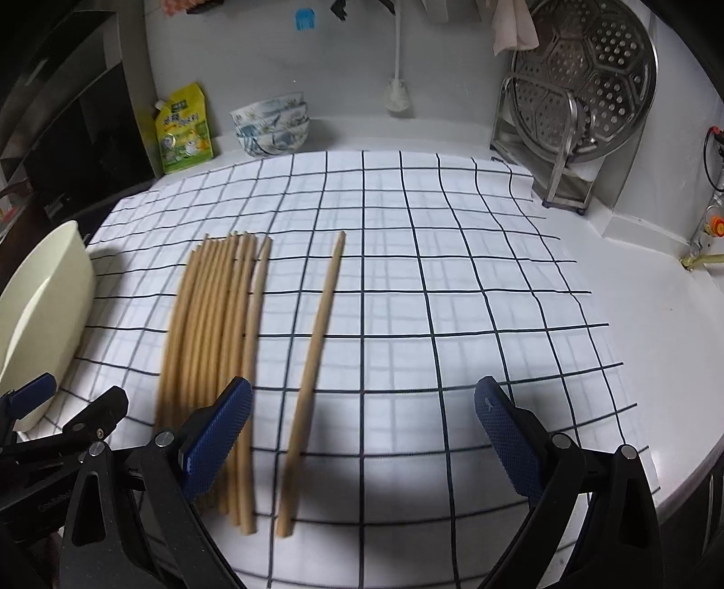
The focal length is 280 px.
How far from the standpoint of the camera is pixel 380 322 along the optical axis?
0.190 meters

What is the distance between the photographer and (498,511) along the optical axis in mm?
108

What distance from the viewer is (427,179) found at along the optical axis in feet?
1.009

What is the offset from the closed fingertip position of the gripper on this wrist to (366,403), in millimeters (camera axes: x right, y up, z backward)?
(1, -18, -26)

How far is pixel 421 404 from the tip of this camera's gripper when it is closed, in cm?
4.5

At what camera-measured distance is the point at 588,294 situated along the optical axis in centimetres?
19.9

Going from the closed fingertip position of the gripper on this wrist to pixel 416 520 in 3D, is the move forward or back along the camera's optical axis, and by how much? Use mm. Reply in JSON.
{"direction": "back", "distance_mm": 19}

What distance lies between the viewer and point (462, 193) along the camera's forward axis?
0.976ft

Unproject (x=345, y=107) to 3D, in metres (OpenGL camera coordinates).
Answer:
(-0.031, 0.355, -0.397)

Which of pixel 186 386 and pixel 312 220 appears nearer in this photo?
pixel 186 386

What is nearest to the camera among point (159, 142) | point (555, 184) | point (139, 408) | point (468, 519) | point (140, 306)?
point (468, 519)

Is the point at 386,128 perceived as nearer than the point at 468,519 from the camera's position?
No

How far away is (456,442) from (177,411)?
0.174 metres

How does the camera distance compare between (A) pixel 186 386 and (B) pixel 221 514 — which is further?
(A) pixel 186 386

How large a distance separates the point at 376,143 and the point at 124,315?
1.461 feet

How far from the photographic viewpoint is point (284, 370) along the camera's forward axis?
16.8cm

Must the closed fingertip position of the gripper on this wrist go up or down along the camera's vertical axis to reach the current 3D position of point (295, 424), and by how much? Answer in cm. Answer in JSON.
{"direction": "down", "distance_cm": 2.8}

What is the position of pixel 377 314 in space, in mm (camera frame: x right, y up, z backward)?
(10, -4, -194)

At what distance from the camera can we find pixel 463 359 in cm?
17.0

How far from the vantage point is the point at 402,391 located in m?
0.159

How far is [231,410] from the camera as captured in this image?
0.293 feet

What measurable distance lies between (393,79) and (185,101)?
39.7 cm

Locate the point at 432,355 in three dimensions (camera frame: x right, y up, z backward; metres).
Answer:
(0.044, -0.029, -0.173)

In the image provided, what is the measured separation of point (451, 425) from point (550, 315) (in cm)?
12.5

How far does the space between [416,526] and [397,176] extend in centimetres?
34.0

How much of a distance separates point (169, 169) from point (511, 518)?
0.703m

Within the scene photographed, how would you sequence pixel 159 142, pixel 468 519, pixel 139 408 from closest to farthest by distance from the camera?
pixel 468 519 → pixel 139 408 → pixel 159 142
